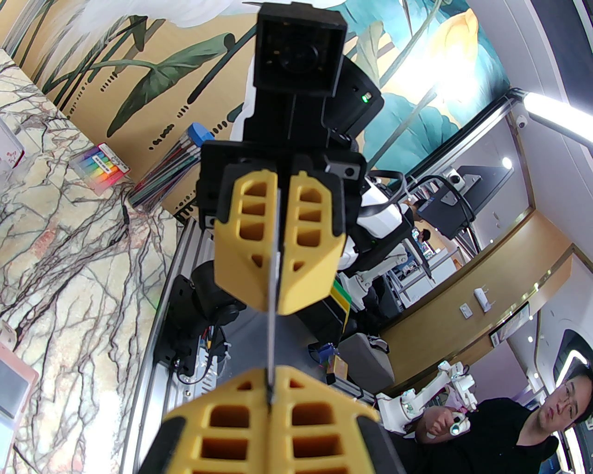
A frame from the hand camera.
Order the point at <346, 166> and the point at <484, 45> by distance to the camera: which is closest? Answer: It looks like the point at <346, 166> is nearer.
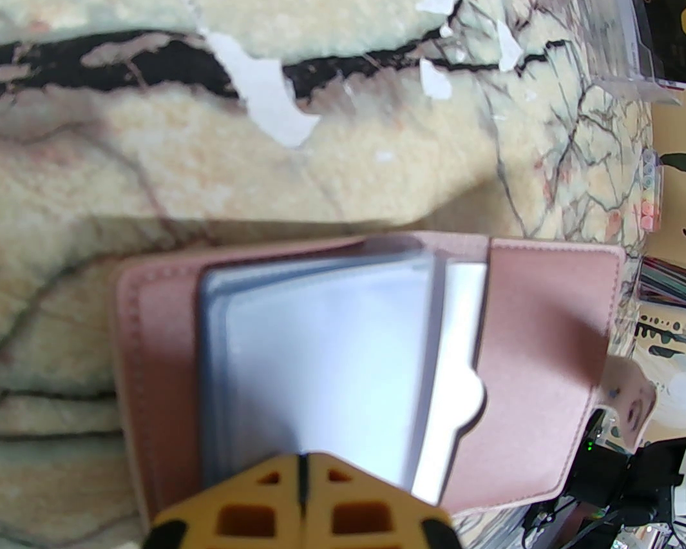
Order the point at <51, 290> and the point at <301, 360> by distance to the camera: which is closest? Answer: It looks like the point at <51, 290> is nearer.
